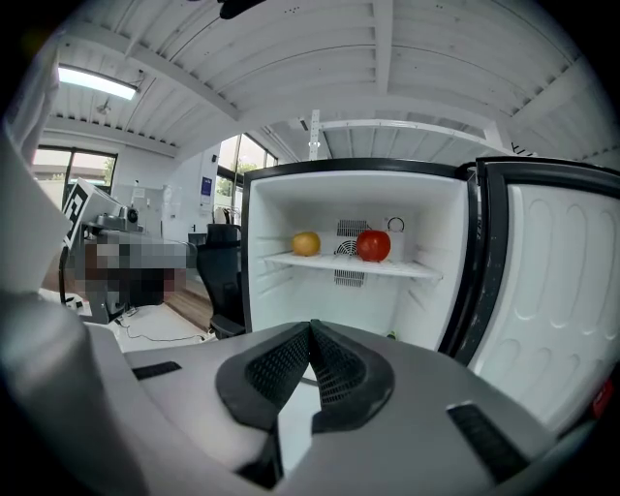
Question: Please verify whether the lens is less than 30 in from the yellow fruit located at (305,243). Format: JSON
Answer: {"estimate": true}

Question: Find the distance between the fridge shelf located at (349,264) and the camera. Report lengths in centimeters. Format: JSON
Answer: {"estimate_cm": 27.2}

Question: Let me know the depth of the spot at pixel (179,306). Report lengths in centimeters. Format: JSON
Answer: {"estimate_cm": 152.1}

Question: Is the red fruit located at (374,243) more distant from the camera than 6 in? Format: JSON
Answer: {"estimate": true}

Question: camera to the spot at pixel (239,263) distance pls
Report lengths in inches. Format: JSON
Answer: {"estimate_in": 42.8}

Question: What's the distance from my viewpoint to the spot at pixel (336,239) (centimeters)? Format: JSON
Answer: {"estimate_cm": 42.5}

